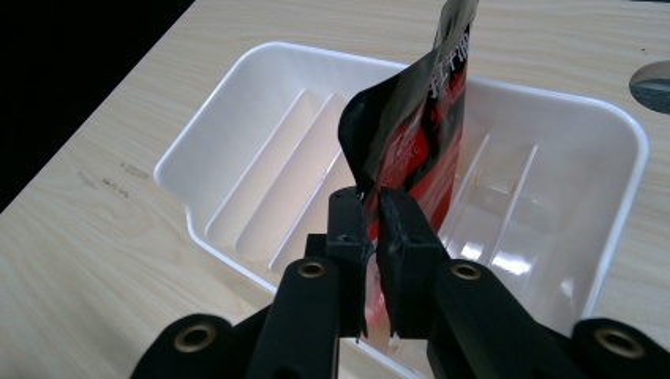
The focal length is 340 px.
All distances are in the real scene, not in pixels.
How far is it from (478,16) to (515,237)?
8.43 inches

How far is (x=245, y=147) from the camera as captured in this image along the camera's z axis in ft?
0.836

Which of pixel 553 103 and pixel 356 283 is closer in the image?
pixel 356 283

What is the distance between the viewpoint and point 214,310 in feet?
0.853

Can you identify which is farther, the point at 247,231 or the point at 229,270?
the point at 229,270

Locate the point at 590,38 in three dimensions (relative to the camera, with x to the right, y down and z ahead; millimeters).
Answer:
(203, -119, 270)

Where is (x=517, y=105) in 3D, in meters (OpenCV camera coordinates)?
(0.091, -0.042, 0.170)

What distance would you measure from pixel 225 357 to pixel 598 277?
13.0 cm

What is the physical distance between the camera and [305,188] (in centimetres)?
23.9

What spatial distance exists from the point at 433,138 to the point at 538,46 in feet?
0.747

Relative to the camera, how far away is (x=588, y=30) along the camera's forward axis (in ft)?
0.898

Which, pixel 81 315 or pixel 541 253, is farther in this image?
pixel 81 315

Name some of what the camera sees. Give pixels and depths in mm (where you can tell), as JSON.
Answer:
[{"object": "red-and-black foil packet", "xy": [411, 130]}, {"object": "white ribbed plastic tray", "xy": [239, 119], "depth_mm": 246}]

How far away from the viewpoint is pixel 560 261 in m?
0.183

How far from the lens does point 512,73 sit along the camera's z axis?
277mm

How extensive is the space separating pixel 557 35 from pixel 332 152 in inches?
8.35

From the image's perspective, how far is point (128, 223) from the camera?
0.329 metres

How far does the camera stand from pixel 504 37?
29.6 cm
